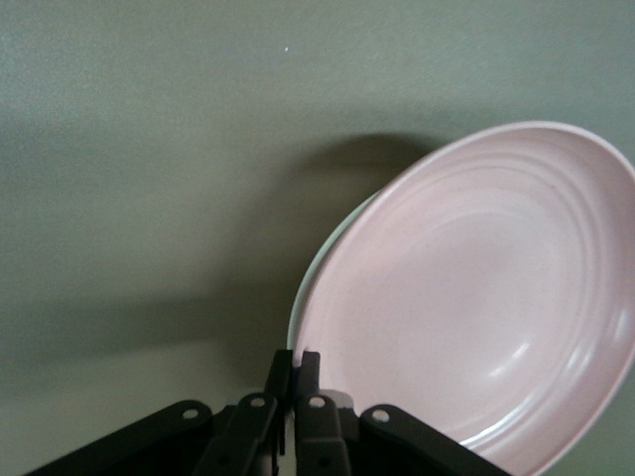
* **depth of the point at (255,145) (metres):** 0.190
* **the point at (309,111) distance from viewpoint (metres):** 0.190
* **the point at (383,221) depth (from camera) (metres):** 0.162
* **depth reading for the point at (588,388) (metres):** 0.214
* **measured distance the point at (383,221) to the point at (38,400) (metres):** 0.207
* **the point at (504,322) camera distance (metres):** 0.206
